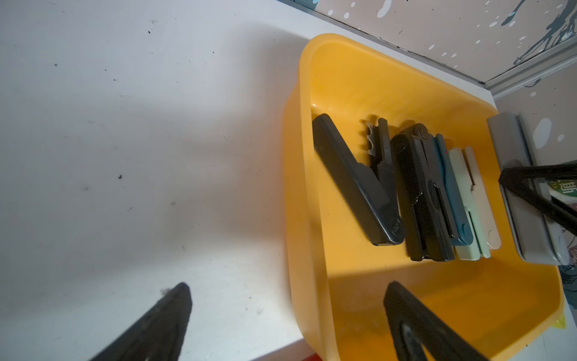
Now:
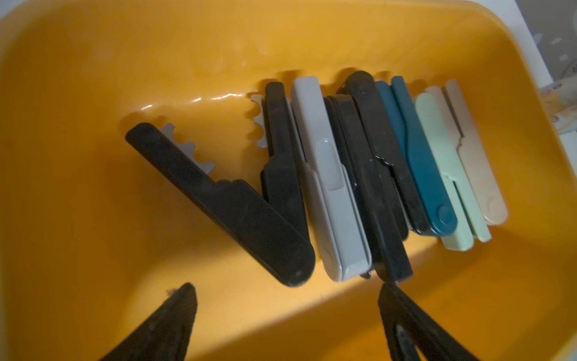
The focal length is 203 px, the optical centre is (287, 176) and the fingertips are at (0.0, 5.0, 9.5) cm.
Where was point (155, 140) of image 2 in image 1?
[333, 127]
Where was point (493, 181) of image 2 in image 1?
[491, 219]
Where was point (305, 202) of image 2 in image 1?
[397, 194]
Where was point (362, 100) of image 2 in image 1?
[424, 142]
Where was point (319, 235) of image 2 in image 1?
[404, 217]
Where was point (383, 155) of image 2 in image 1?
[434, 180]
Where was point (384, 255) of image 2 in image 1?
[438, 241]
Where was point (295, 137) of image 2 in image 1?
[391, 154]
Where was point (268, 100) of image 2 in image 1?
[379, 127]
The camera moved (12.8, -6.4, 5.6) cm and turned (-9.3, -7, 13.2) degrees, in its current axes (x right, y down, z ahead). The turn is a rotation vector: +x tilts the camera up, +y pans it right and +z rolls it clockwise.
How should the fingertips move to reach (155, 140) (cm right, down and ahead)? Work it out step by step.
In image 1: (333, 127)
Lens distortion: small
Corrected for the turn = (333, 127) rotated by (9.3, 7, -13.2) degrees = (346, 75)
Shift in x = 346 − 155 = 191 px
Pixels from centre = 346 − 287 = 59 px
Depth = (focal length × move right − pixels from centre × move ahead) ÷ shift = (203 × 12.8 − 59 × 5.6) ÷ 191 = (2598.4 − 330.4) ÷ 191 = 2268 ÷ 191 = 11.9 cm
Right of the camera = (x − centre x) × depth ÷ focal length = (155 − 287) × 11.9 ÷ 203 = -7.7 cm
Down from the camera = (y − centre y) × depth ÷ focal length = (140 − 176) × 11.9 ÷ 203 = -2.1 cm
From the fingertips = (right, down, depth) − fingertips = (-7.7, -2.1, 11.9) − (0.0, 5.0, 9.5) = (-7.7, -7.1, 2.4) cm
If I closed now, would that point be between the fingertips? no
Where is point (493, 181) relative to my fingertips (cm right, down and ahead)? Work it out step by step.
In image 1: (491, 219)
Lens distortion: small
Corrected for the turn = (491, 219) rotated by (9.3, 7, -13.2) degrees = (549, 132)
Shift in x = 549 − 493 = 56 px
Pixels from centre = 549 − 287 = 262 px
Depth = (focal length × move right − pixels from centre × move ahead) ÷ shift = (203 × 12.8 − 262 × 5.6) ÷ 56 = (2598.4 − 1467.2) ÷ 56 = 1131.2 ÷ 56 = 20.2 cm
Right of the camera = (x − centre x) × depth ÷ focal length = (493 − 287) × 20.2 ÷ 203 = 20.5 cm
Down from the camera = (y − centre y) × depth ÷ focal length = (181 − 176) × 20.2 ÷ 203 = 0.5 cm
From the fingertips = (right, down, depth) − fingertips = (20.5, 0.5, 20.2) − (0.0, 5.0, 9.5) = (20.5, -4.5, 10.7) cm
If I closed now, would that point be between the fingertips? no
